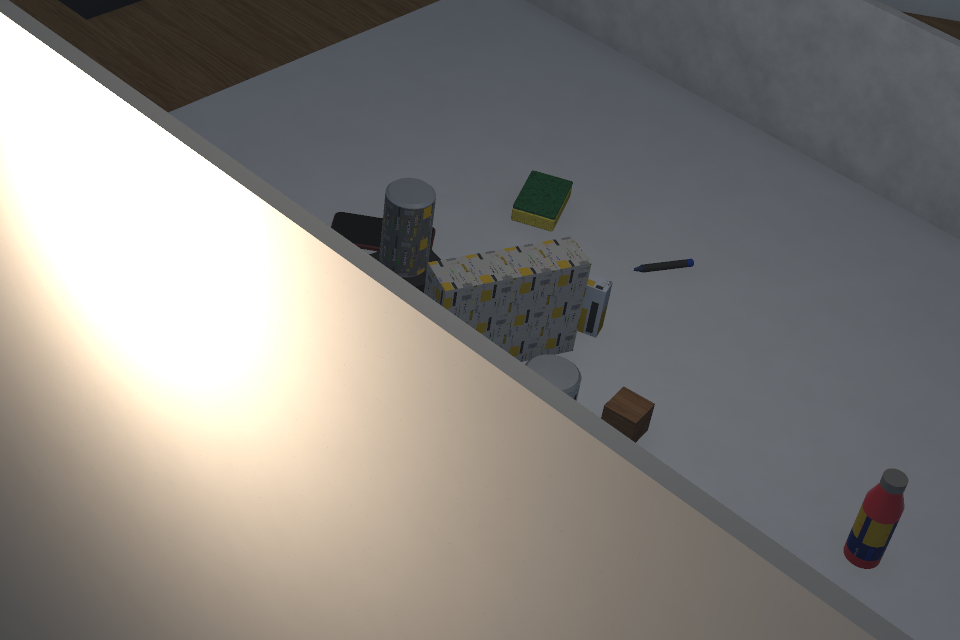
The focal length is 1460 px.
Estimate how far from the lens the can @ (407, 226) is. (in feet) about 6.2 ft
How much farther from the camera is the point at (773, 379) than the bottle @ (876, 520) (feet)? about 1.0 ft
Give the depth of the point at (191, 309) relative to the camera. (in feet) about 4.8 ft
Work out how far the marker @ (664, 265) is from the block @ (628, 413). (in feet) about 1.2 ft
Which is at a greater distance from the camera, the block @ (628, 413) or the marker @ (664, 265)? the marker
Distance from the point at (907, 418) to the bottle @ (876, 520) (feet)? about 1.0 ft
From the camera, how far is the point at (894, 272) (feet)? about 7.4 ft
